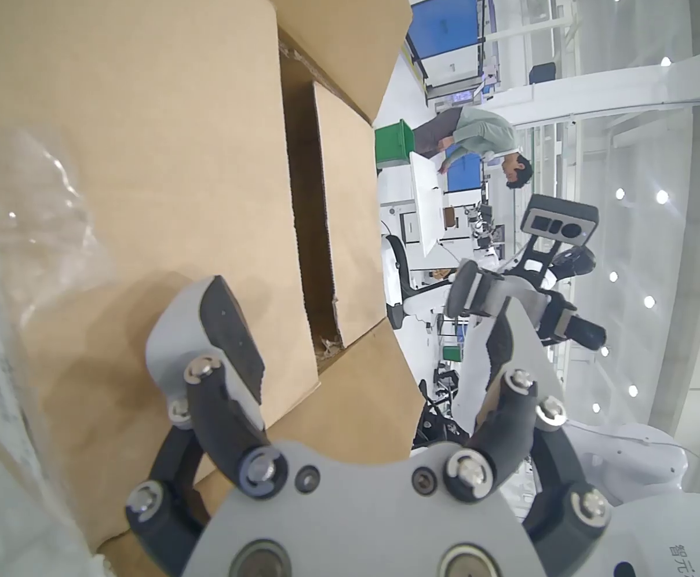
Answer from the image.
Distance of point x=602, y=365 from camera < 3.2 meters? Format: JSON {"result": false}
Point x=247, y=452: more than 0.05 meters from the lens or not? Format: JSON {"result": true}
Is point x=424, y=85 farther from the camera than point x=281, y=285, or is it the other way around? Format: JSON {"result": "point x=424, y=85"}
Estimate depth: point x=276, y=94. I need it in m. Format: JSON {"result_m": 0.156}
I want to know how far point x=174, y=100 is from the camera. I need it in m. Format: JSON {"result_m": 0.105}
Find the distance between point x=561, y=42 and the camera. I need it in m. Format: JSON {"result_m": 3.991}
